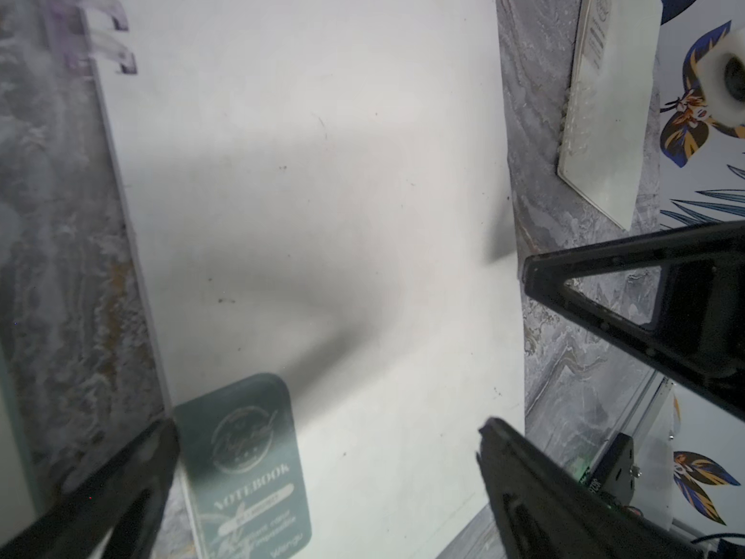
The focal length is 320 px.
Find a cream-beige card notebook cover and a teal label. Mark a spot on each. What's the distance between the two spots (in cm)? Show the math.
Cream-beige card notebook cover: pixel (600, 162), depth ≈ 25.3 cm
Teal label: pixel (236, 425), depth ≈ 10.8 cm
Offset in the image plane ≈ 27.3 cm
Depth offset = 25.3 - 10.8 = 14.5 cm
Distance = √(offset in the image plane² + depth offset²) = √(27.3² + 14.5²) = 30.9 cm
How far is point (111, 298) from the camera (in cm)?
8.6
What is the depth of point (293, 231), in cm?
11.3
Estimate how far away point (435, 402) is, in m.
0.161
